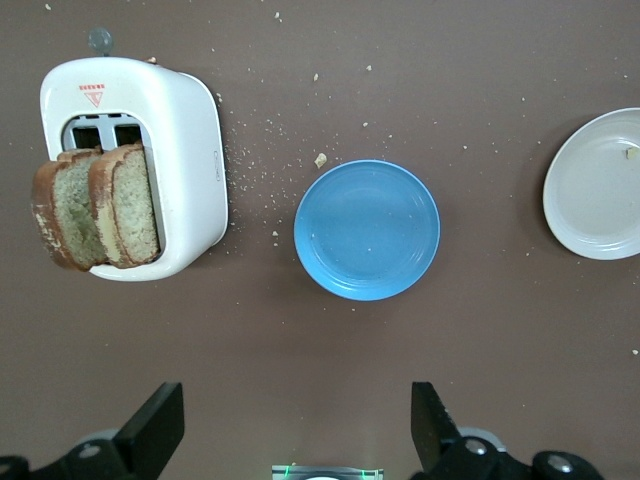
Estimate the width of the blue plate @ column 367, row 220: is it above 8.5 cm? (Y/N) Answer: Y
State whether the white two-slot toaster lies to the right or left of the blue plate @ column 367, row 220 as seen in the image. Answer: left
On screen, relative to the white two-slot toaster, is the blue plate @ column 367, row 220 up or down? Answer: down
